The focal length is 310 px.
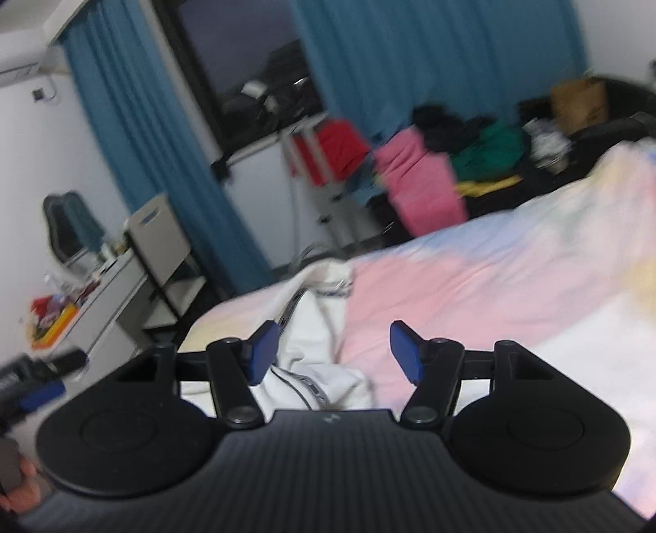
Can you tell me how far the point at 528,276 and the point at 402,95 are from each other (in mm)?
1350

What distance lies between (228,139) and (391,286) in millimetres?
1700

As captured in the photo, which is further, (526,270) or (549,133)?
(549,133)

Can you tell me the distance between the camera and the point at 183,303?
156.4cm

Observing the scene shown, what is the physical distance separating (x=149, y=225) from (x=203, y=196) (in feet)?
1.93

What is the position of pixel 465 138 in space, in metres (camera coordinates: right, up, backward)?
(0.582, 0.553, -1.203)

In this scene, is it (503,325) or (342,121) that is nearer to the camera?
(503,325)

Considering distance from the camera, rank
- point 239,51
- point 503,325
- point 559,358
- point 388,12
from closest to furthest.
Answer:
1. point 559,358
2. point 503,325
3. point 388,12
4. point 239,51

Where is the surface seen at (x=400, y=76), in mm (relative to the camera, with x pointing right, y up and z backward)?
(345, 975, -1378)

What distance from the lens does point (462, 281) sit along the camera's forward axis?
51.9 cm

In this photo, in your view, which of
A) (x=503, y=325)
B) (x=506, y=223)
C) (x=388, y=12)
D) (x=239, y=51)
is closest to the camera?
(x=503, y=325)

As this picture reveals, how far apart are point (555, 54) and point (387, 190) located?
1.38m

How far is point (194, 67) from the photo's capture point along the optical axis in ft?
5.03

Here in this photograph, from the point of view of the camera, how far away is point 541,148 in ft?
3.52

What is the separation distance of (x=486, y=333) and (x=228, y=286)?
2.03m

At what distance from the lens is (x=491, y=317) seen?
438mm

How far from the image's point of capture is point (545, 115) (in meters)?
1.31

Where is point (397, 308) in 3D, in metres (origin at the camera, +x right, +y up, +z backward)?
(0.113, -0.085, -0.547)

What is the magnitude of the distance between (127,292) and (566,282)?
171.2cm

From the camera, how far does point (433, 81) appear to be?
1.38 m

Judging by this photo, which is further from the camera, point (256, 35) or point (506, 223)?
point (256, 35)

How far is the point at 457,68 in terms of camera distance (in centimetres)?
131.2

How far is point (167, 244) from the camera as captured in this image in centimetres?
140.2
